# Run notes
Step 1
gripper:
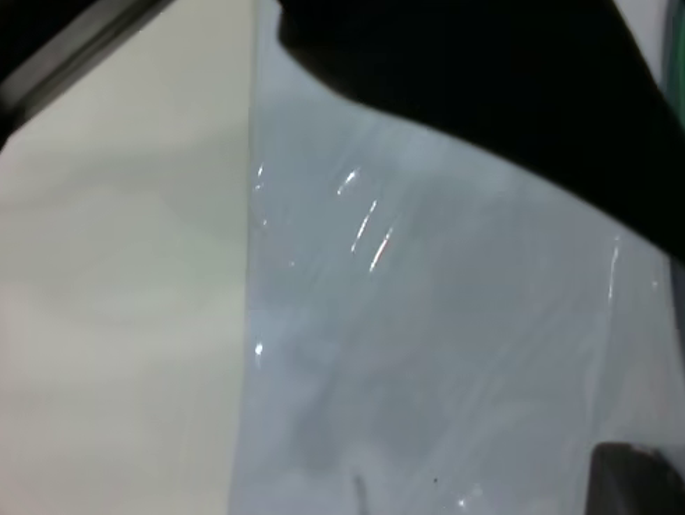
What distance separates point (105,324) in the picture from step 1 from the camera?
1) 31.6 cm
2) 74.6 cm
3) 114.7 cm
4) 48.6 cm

1) 31.6 cm

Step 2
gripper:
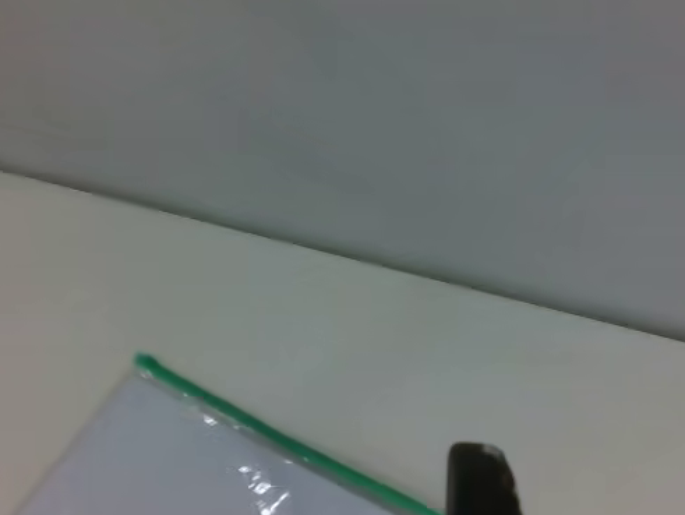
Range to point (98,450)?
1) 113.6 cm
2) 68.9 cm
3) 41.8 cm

2) 68.9 cm

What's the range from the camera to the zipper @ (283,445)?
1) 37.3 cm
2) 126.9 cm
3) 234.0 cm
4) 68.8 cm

4) 68.8 cm

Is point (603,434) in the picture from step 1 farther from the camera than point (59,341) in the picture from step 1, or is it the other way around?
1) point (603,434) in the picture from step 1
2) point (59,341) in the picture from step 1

2) point (59,341) in the picture from step 1

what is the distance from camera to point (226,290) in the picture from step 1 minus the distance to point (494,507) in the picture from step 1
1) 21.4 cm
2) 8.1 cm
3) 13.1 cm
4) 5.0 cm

4) 5.0 cm

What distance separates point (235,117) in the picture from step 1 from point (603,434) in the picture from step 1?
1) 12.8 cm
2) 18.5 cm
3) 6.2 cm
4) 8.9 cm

2) 18.5 cm

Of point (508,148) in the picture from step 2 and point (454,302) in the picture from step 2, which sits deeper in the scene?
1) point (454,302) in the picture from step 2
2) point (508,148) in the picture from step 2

1) point (454,302) in the picture from step 2

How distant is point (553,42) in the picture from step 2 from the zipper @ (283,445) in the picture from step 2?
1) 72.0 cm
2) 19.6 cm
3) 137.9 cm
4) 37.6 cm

4) 37.6 cm

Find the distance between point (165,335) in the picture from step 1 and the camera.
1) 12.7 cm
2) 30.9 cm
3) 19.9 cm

2) 30.9 cm

